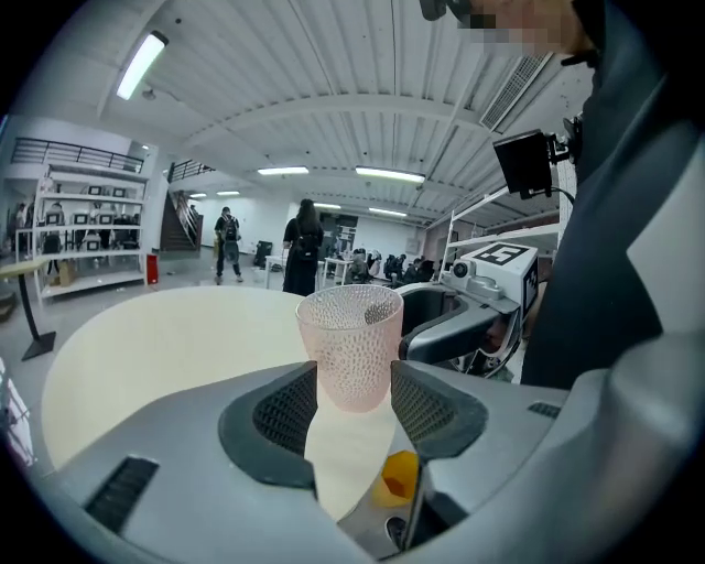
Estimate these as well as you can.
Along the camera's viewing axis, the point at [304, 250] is 197.4cm out.
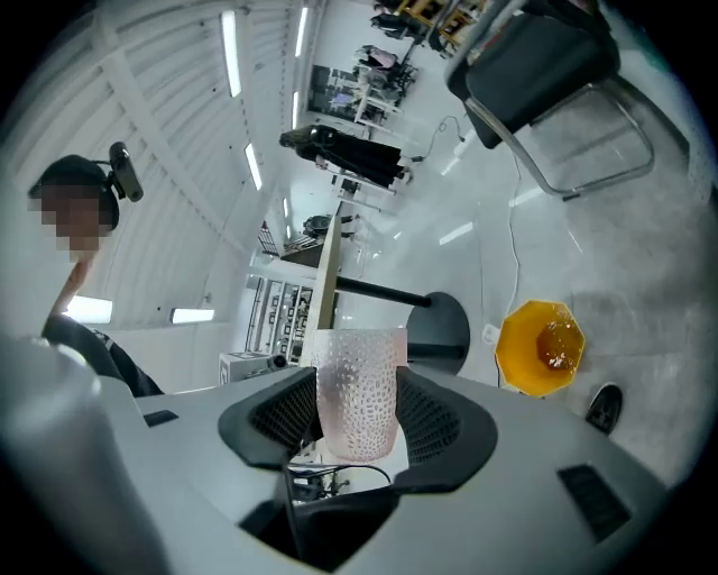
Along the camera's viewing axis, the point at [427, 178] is 140.1cm out.
